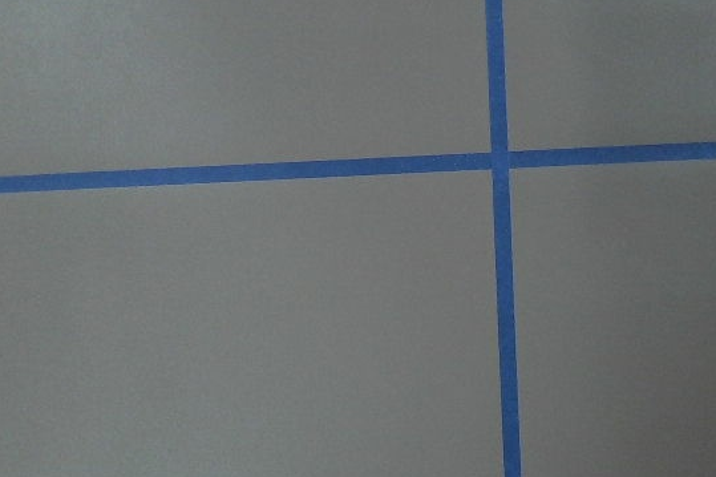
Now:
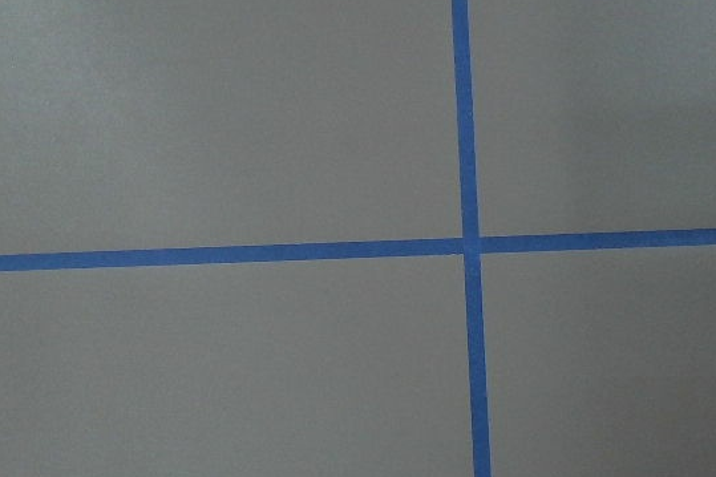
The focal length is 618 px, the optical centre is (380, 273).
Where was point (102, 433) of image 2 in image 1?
[131, 352]
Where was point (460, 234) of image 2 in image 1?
[488, 149]
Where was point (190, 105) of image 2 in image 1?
[207, 16]
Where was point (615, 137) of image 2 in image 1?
[652, 44]
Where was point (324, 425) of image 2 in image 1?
[352, 343]
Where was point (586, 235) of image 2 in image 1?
[619, 149]
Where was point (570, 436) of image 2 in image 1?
[599, 352]
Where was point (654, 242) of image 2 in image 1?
[689, 155]
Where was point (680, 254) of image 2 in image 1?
out of view
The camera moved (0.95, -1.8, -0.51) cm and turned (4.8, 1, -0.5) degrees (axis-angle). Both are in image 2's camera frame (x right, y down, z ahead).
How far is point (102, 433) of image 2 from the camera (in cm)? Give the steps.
Match in image 1: (131, 352)
Lens distortion: small
With the camera's turn undone = (131, 352) rotated by (-4.8, -1, 0.5) degrees = (114, 404)
Parallax in y = 404 − 433 = -29 px
Pixels from centre = 404 − 273 = 131 px
Depth = (focal length × move down − pixels from centre × move ahead) / parallax = (618 × (-1.8) − 131 × (-0.51)) / (-29) = (-1112.4 − (-66.81)) / (-29) = -1045.59 / (-29) = 36.1 cm
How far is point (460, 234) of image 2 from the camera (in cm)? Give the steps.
Match in image 1: (488, 149)
Lens distortion: small
With the camera's turn undone = (488, 149) rotated by (-4.8, -1, 0.5) degrees = (476, 203)
Parallax in y = 203 − 234 = -31 px
Pixels from centre = 203 − 273 = -70 px
Depth = (focal length × move down − pixels from centre × move ahead) / parallax = (618 × (-1.8) − (-70) × (-0.51)) / (-31) = (-1112.4 − 35.7) / (-31) = -1148.1 / (-31) = 37.0 cm
